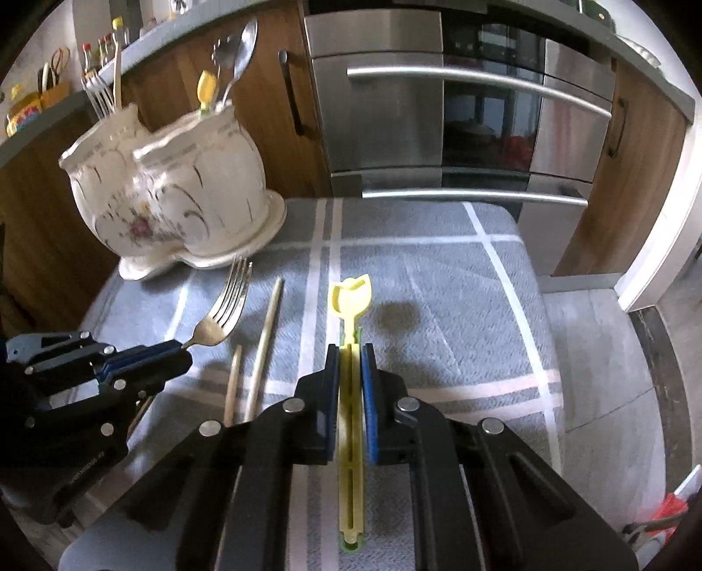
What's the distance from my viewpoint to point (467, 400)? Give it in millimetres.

Somewhere near 121 mm.

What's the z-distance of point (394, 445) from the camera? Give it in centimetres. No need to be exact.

7 cm or so.

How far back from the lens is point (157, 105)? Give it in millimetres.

Looks like 317 mm.

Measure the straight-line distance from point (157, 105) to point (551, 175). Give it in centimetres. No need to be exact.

I get 79 cm.

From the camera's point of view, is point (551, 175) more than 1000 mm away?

no

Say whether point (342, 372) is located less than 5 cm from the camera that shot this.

no

